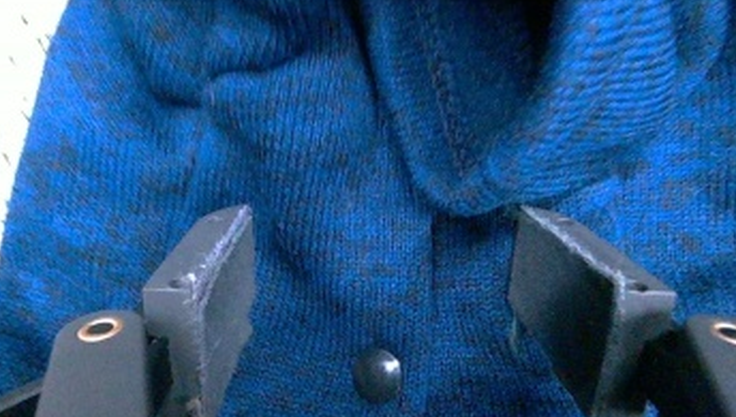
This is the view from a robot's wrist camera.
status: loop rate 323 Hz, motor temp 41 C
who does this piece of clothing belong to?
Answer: Can't tell from the photo.
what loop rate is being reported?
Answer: 323 Hz
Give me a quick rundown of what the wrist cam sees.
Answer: A blue ribbed knit garment with darker flecks fills most of the view, with a fold near the top and a dark shiny button near the bottom. Two dark gray gripper jaws with worn edges are open over it. A bit of a white surface shows in the upper left corner.
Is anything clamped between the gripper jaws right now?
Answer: Nothing clearly clamped; the jaws are open.
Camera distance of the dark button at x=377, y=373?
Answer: 0.120 meters
